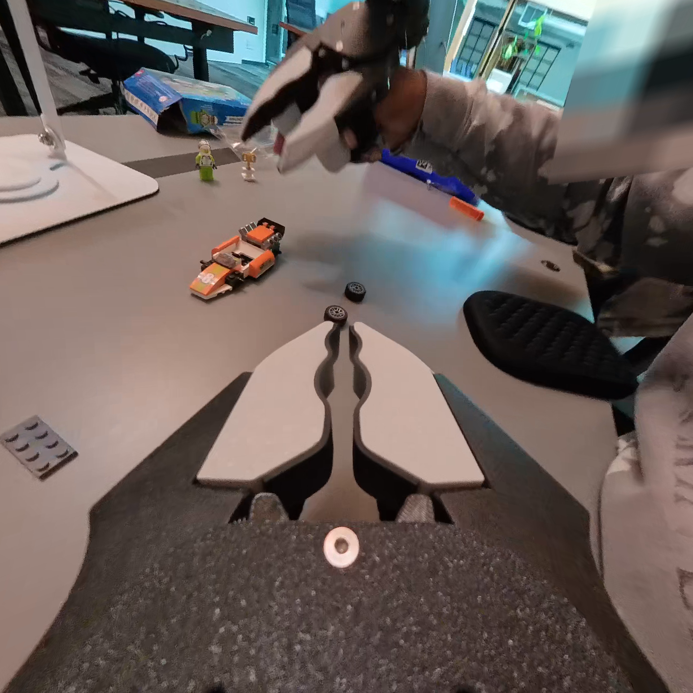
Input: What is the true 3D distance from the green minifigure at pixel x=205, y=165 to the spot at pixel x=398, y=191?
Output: About 0.348 m.
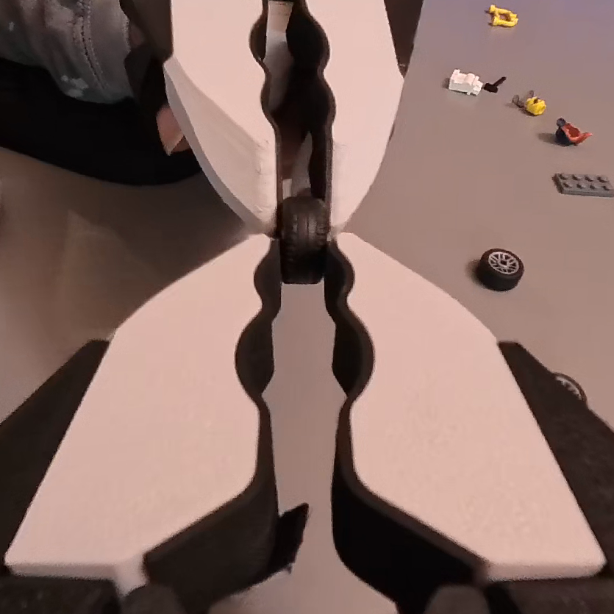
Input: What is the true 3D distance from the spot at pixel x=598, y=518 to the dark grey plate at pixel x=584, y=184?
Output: About 0.317 m.
